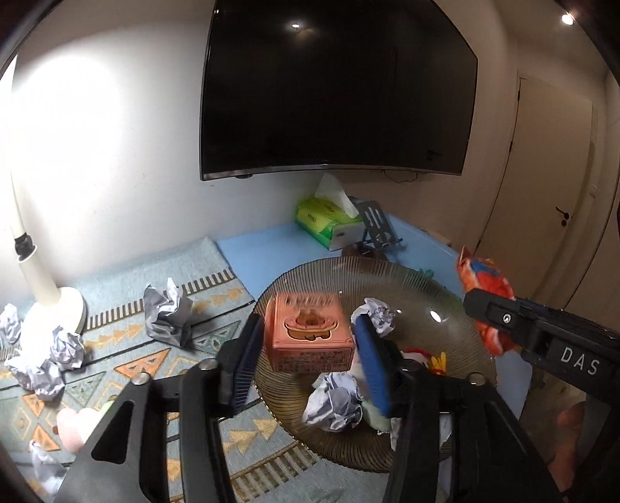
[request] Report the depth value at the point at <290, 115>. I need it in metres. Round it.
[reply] 0.29 metres.
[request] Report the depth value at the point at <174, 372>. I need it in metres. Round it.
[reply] 0.22 metres.
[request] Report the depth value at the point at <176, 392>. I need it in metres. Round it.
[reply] 0.06 metres.
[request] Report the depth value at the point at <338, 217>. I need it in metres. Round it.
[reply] 0.46 metres.
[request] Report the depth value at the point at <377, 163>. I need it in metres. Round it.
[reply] 0.45 metres.
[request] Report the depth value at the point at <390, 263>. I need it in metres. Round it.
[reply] 0.32 metres.
